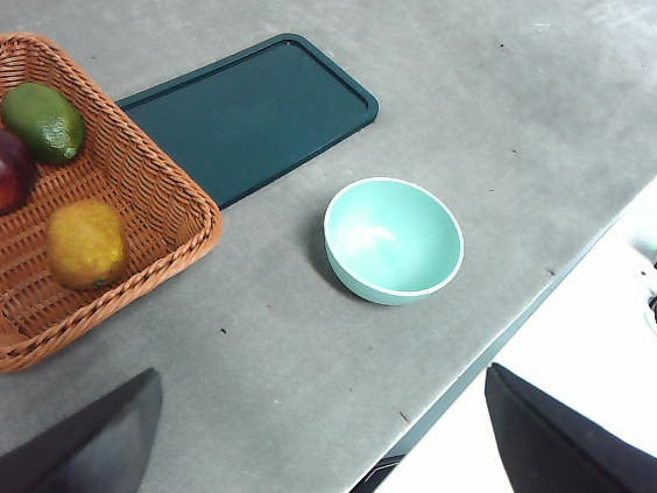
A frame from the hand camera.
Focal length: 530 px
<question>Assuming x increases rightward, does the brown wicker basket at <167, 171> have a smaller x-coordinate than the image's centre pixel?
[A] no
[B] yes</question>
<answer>[B] yes</answer>
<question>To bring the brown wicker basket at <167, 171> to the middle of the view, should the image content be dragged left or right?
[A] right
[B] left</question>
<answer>[A] right</answer>
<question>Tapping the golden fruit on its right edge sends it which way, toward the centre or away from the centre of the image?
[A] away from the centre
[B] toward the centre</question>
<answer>[A] away from the centre</answer>
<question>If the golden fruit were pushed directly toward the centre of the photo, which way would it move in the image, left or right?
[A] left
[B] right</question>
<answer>[B] right</answer>
